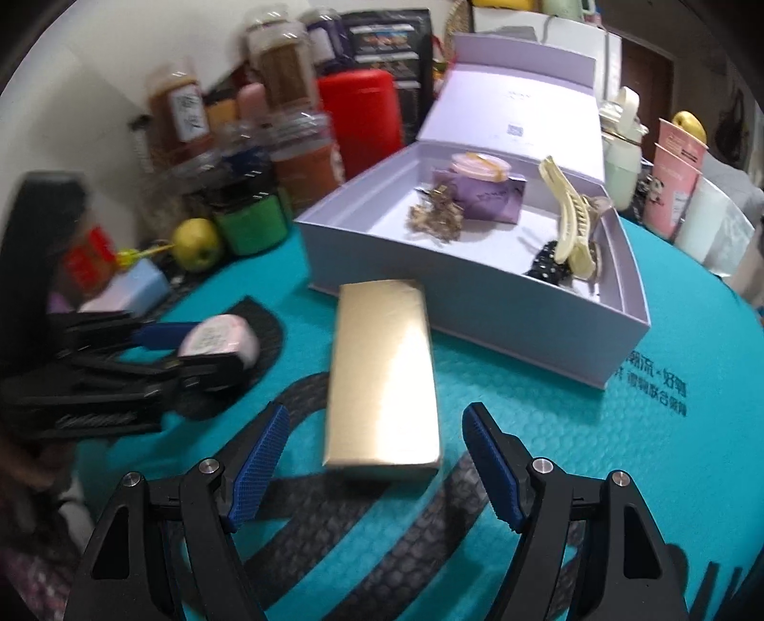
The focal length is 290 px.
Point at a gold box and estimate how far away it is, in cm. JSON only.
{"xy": [380, 408], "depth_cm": 11.4}
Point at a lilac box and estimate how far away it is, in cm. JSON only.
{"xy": [521, 102], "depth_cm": 26.4}
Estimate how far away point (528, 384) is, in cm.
15.2
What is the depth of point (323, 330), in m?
0.193
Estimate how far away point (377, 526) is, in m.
0.112
